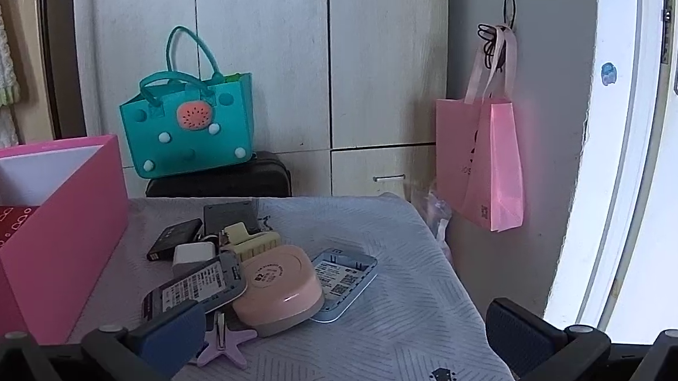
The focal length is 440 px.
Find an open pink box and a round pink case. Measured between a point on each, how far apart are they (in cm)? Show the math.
Open pink box: pixel (27, 244), depth ≈ 25.1 cm
Round pink case: pixel (282, 285), depth ≈ 33.2 cm
Difference in the image plane ≈ 18.1 cm
Depth difference = 33.2 - 25.1 = 8.1 cm
Straight-line distance = √(difference in the image plane² + depth difference²) = √(18.1² + 8.1²) = 19.8 cm
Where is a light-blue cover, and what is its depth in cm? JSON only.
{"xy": [343, 279], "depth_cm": 39.5}
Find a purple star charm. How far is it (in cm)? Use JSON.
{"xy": [229, 340], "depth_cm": 31.0}
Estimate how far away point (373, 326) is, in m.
0.34
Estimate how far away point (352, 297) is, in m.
0.37
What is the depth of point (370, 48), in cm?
117.6
